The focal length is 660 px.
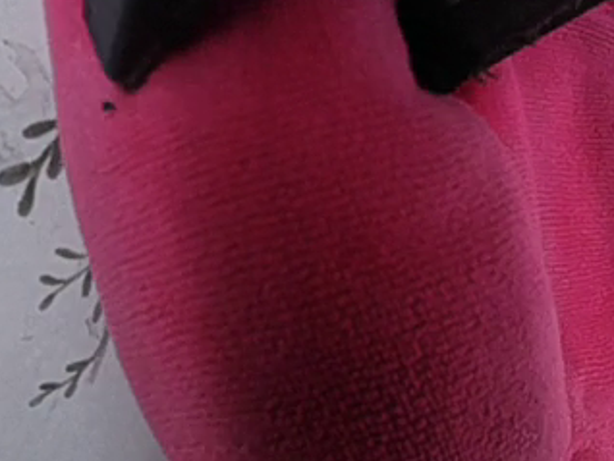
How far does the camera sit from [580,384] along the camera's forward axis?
0.400ft

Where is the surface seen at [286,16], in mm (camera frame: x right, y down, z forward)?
(-2, -24, 71)

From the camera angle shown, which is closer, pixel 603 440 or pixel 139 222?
pixel 139 222

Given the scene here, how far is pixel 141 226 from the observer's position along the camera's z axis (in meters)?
0.071

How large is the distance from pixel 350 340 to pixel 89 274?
0.053 meters

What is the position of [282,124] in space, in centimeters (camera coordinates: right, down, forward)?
(-0.3, -1.1, 6.9)

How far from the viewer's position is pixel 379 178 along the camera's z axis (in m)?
0.069

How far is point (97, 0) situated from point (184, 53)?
11mm

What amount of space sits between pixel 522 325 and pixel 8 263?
76mm

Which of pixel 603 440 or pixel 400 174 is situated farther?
pixel 603 440

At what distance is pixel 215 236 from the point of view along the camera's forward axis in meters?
0.068

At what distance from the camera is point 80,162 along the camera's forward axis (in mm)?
77

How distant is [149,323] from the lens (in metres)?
0.071

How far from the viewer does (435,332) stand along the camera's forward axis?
0.227 ft

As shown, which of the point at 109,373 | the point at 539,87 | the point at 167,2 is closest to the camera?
the point at 167,2

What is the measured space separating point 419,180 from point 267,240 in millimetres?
18

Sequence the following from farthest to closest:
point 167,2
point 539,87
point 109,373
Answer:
1. point 539,87
2. point 109,373
3. point 167,2

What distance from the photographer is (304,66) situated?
0.230ft

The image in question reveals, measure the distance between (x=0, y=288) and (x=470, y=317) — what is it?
2.79 inches

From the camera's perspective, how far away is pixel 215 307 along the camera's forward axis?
68 millimetres

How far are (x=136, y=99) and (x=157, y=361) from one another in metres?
0.029

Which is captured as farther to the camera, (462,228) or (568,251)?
(568,251)

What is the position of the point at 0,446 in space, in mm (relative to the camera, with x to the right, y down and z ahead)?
(-49, 35, 95)
